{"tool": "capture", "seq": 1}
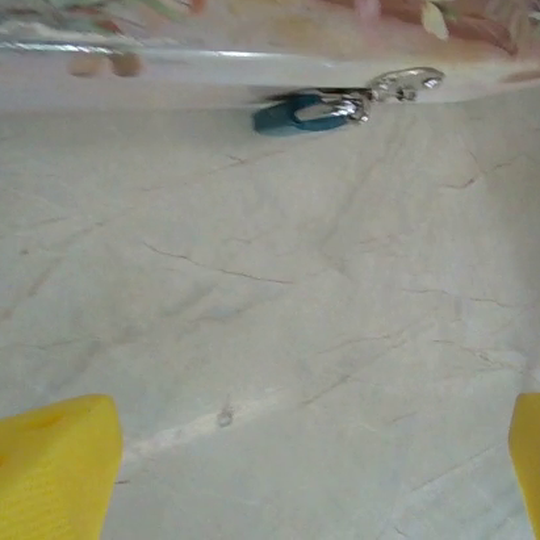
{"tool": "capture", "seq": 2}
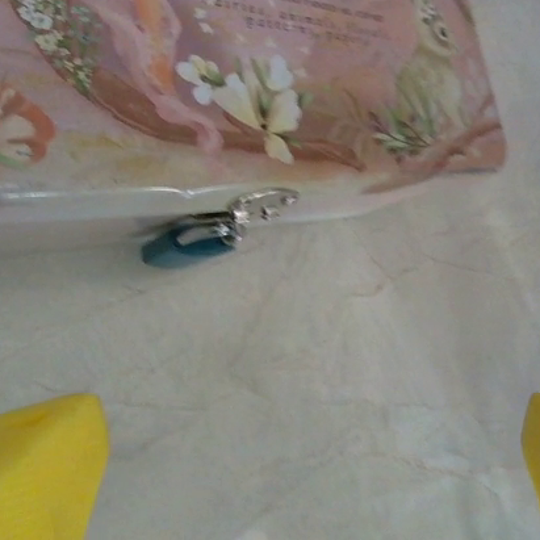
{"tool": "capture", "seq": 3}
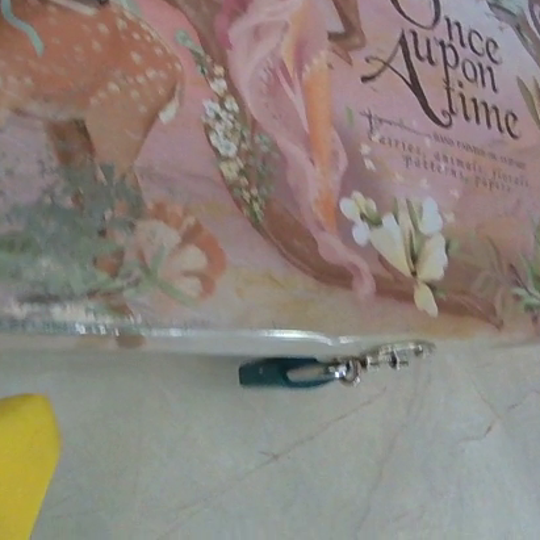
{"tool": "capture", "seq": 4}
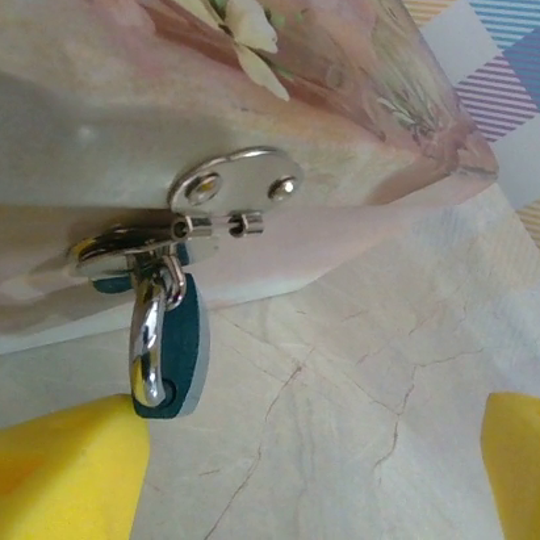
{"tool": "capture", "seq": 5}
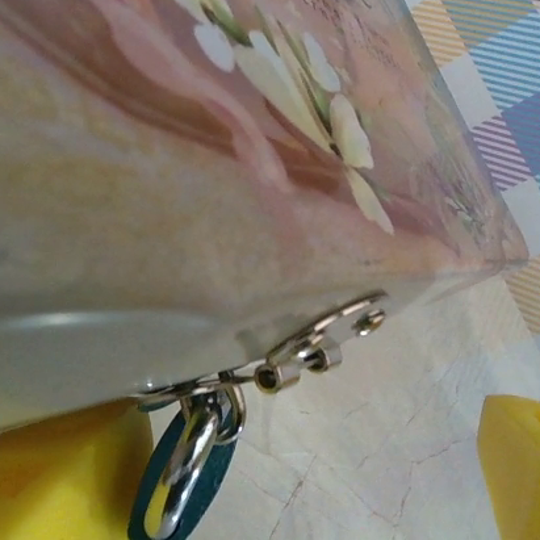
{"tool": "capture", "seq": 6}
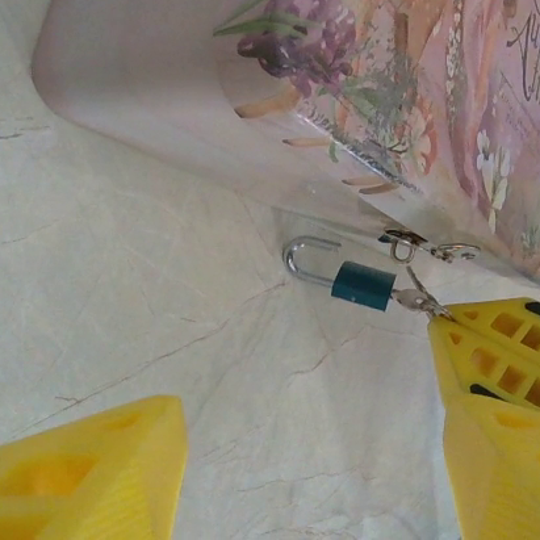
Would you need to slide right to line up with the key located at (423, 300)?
yes
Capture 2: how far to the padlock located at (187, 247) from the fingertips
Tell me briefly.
8.8 centimeters, roughly.
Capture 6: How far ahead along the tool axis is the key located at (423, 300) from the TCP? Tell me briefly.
Roughly 12.0 centimeters ahead of the tips.
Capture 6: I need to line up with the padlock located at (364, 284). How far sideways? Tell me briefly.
Something like 2.3 centimeters to the right.
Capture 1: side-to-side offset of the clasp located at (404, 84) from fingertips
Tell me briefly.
It's 2.3 centimeters to the right.
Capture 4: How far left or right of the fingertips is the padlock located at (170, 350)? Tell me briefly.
2.4 centimeters to the left or so.
